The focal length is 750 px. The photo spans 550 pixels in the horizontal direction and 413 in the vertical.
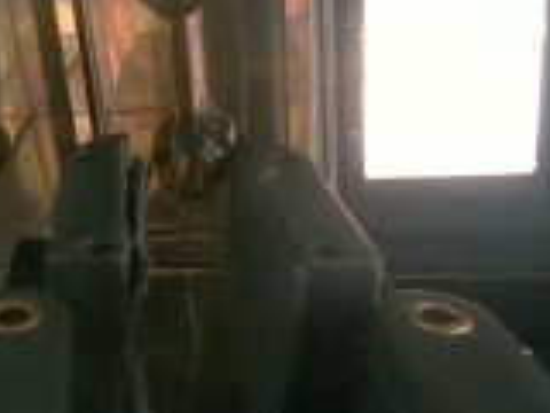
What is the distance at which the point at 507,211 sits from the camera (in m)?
2.06

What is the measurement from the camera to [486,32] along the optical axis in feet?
5.35

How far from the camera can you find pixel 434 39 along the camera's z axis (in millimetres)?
1627

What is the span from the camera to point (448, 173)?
1778 millimetres

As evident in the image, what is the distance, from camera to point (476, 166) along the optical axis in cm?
177.8

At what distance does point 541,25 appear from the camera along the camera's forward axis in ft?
5.38

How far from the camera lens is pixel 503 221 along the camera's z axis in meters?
2.08

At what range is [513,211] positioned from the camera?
6.755 ft
